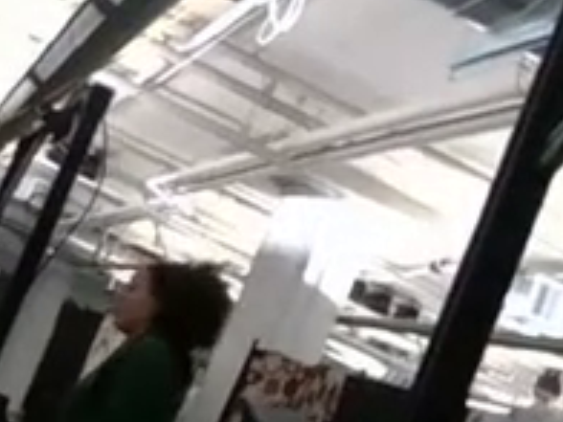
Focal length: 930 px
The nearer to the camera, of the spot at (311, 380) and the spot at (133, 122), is the spot at (311, 380).
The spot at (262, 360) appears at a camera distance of 483 cm.
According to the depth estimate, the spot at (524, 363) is 531 cm from the camera.
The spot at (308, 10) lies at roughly 393 cm from the camera.
